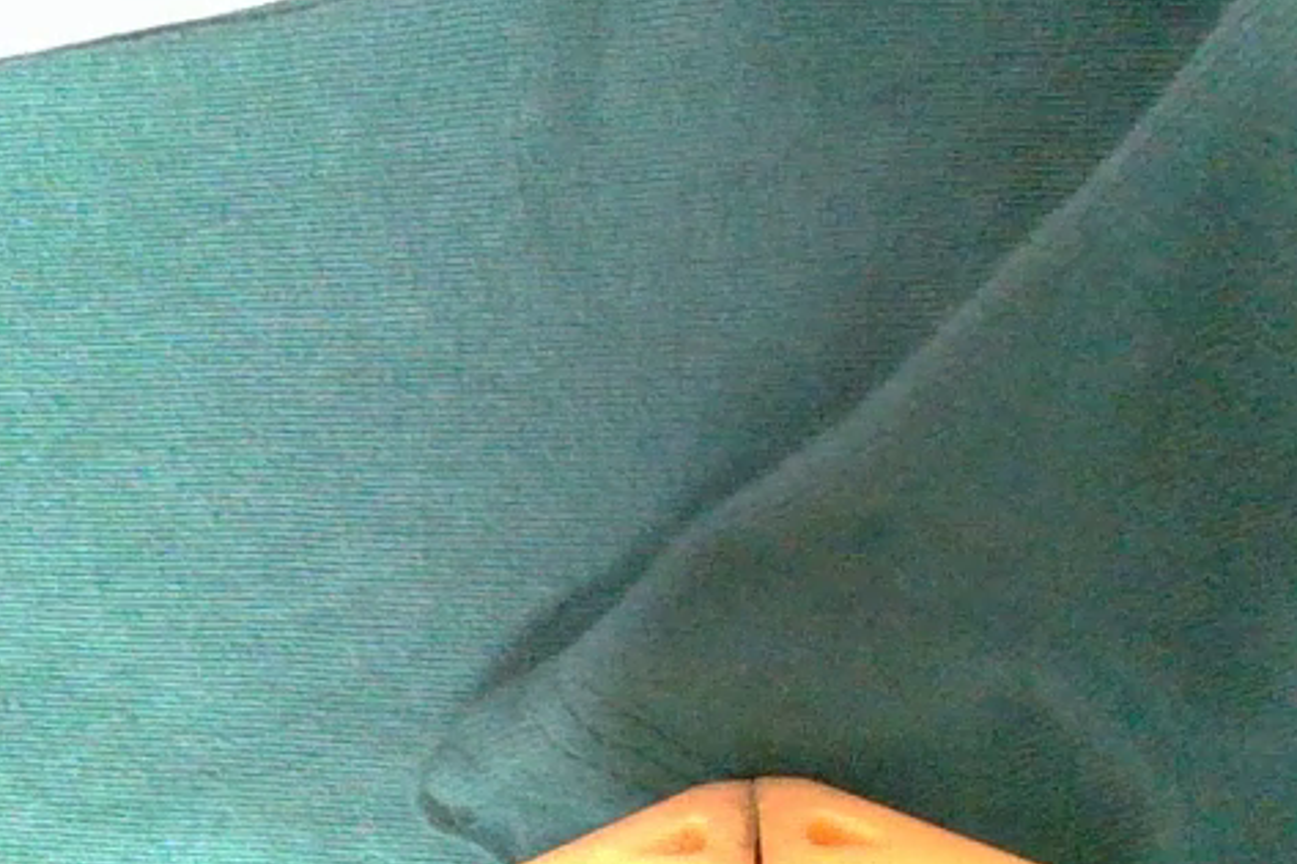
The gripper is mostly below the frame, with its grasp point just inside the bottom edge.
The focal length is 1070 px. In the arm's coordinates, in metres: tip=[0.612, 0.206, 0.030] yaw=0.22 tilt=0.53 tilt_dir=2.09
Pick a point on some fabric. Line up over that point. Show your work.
Fabric: pixel (963, 341)
Going straight down, the gripper lands at: (761, 819)
Gap right in the picture ≈ 0.019 m
Gap up in the picture ≈ 0.042 m
Picture right, in the arm's axes = (cos(yaw), sin(yaw)) = (cos(0.22), sin(0.22)) = (0.976, 0.218)
Picture up, in the arm's axes = (-sin(yaw), cos(yaw)) = (-0.218, 0.976)
Move = gap right · picture right + gap up · picture up = 0.019 · (0.976, 0.218) + 0.042 · (-0.218, 0.976) = (0.009, 0.045) m
New position = tip + move = (0.612, 0.206) + (0.009, 0.045) = (0.621, 0.251) m
Distance to move = √(0.009² + 0.045²) = 0.046 m
Lined up before the move (within 0.02 m)? 0.046 ≥ 0.02, so no
